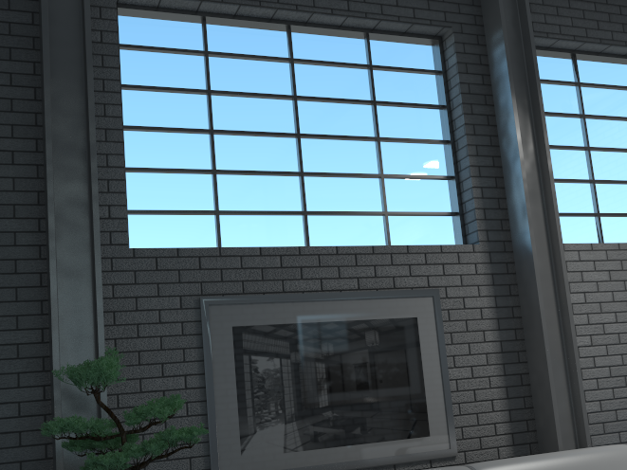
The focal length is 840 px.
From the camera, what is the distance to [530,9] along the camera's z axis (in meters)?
5.93

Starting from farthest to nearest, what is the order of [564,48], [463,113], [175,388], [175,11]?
1. [564,48]
2. [463,113]
3. [175,11]
4. [175,388]

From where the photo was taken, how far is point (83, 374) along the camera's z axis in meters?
3.06

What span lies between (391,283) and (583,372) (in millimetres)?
1475

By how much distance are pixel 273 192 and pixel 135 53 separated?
1.15 meters

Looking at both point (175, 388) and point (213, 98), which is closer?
point (175, 388)

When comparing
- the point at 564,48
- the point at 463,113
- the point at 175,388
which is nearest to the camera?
the point at 175,388

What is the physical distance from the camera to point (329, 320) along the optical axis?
4.85 meters

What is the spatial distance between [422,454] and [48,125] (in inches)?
108

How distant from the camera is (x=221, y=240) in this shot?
4959 mm

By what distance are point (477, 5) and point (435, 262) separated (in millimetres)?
1878

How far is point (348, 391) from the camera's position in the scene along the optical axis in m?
4.79

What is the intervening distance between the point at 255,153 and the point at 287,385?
1431 millimetres

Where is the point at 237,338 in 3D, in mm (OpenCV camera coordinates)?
(-416, 572, 4637)

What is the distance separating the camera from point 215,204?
16.3ft

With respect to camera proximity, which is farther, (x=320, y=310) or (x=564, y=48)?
(x=564, y=48)

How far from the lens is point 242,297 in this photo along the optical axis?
4701 millimetres

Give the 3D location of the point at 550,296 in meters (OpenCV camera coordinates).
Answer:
(1.48, 0.38, 5.19)

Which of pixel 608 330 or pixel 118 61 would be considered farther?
pixel 608 330

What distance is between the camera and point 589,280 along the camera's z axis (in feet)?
18.3

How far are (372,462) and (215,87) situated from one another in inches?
95.2

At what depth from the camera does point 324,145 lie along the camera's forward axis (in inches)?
210

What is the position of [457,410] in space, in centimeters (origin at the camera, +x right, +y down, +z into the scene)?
(87, 106, 503)
